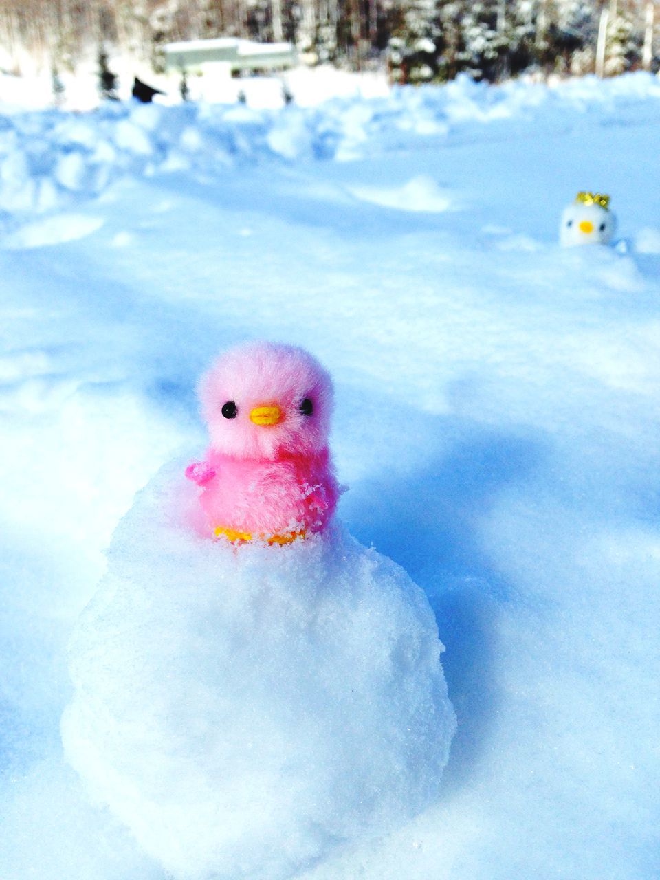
Who's closer to the camera, the white toy bird at pixel [587, 221] or the pink fluffy toy bird at pixel [267, 446]?
the pink fluffy toy bird
Which of the point at [107, 328] and the point at [16, 511] is at the front, depth-wise?
the point at [16, 511]
Say the depth of the point at [268, 373].
roughly 0.374 m
At what distance from the camera does the point at [608, 489] appear?
roughly 0.562 m
Tell me how far it is between the pink fluffy toy bird at pixel [267, 446] and the white toy bird at pixel [587, 221].
roughly 0.526 m
In the actual world, the point at [16, 511] is how far from the point at [268, 373]?
roughly 0.233 m
